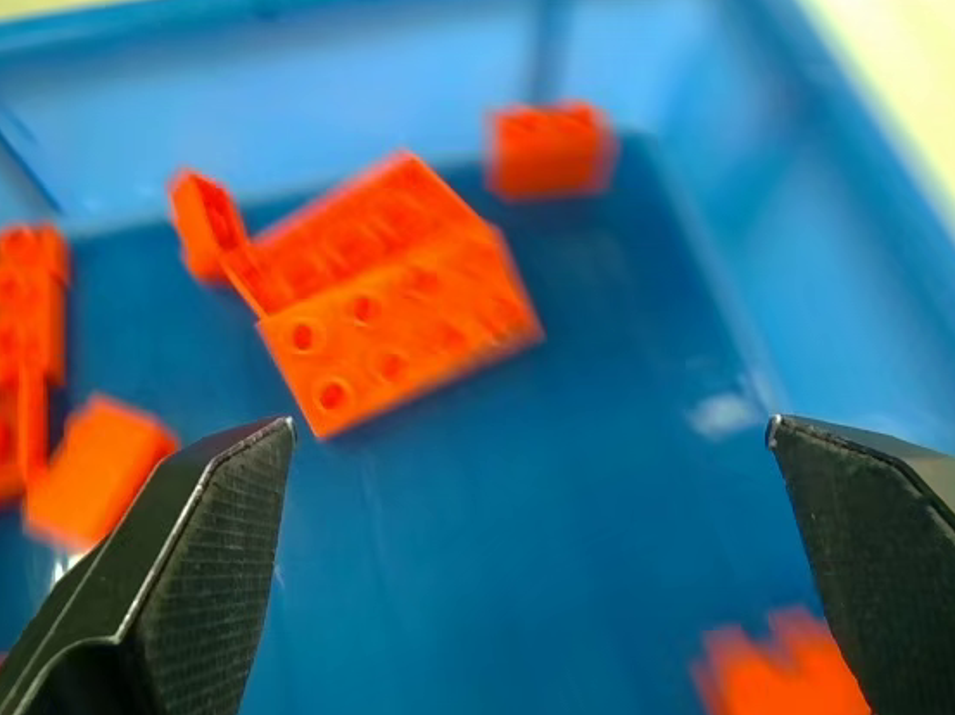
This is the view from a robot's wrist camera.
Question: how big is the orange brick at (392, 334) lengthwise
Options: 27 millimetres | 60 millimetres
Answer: 60 millimetres

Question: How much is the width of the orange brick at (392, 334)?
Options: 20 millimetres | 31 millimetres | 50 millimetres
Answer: 31 millimetres

